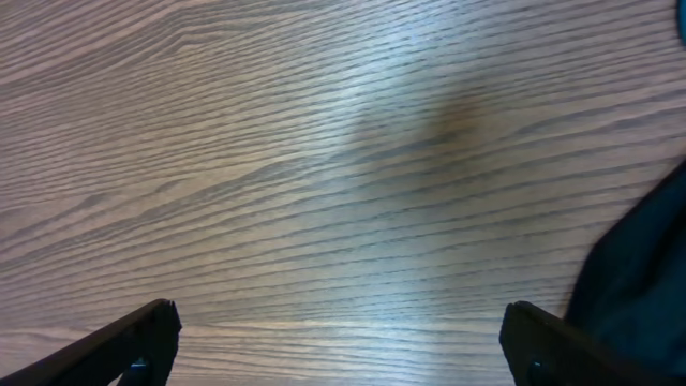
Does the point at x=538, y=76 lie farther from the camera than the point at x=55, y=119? Nope
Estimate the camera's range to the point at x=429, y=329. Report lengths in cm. 23.4
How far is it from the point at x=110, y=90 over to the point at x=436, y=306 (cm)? 26.4
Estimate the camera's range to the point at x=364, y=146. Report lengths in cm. 20.7
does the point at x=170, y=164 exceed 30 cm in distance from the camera Nope
